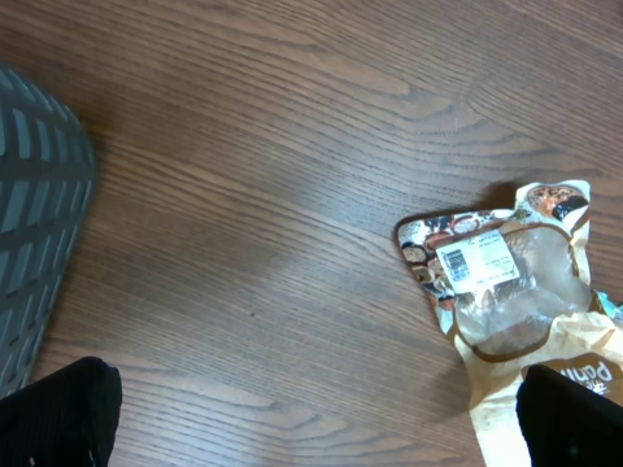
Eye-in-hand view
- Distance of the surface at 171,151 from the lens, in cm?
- 33 centimeters
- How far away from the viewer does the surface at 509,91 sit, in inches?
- 14 inches
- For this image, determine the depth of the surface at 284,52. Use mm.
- 326 millimeters
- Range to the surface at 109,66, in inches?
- 12 inches
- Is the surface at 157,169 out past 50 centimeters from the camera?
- nope
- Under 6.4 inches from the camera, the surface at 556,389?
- yep
